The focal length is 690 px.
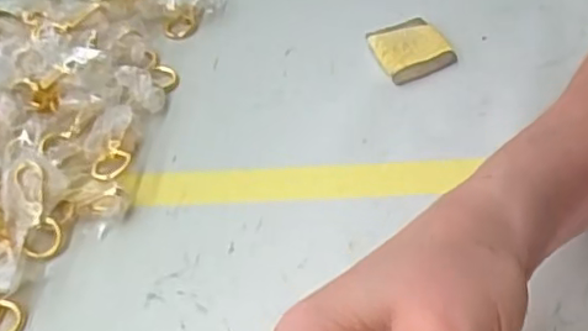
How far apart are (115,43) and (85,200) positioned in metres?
0.126

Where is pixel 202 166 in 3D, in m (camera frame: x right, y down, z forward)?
(-0.051, 0.000, 0.418)

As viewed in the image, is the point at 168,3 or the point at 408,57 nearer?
the point at 408,57

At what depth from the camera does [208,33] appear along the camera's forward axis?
1.663ft

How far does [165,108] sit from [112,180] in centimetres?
6.7

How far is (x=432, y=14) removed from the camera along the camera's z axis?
0.465m

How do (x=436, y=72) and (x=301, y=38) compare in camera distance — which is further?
(x=301, y=38)

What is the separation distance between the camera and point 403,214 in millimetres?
363

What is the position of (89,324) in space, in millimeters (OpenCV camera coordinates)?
(-95, 75, 358)

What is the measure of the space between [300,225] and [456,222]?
0.156 metres

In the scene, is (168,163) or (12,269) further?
(168,163)

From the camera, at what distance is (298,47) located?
47.6 cm

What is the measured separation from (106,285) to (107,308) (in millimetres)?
14

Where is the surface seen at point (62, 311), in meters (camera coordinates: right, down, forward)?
(-0.110, 0.070, 0.365)

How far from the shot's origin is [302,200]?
0.384 metres

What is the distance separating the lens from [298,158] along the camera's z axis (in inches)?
16.04

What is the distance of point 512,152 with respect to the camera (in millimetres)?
261

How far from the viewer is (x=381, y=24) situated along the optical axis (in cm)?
47.2

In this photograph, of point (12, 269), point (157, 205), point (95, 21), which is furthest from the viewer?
point (95, 21)

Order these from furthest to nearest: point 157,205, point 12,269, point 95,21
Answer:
1. point 95,21
2. point 157,205
3. point 12,269

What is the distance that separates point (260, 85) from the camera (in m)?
0.463

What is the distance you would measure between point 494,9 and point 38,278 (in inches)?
12.76
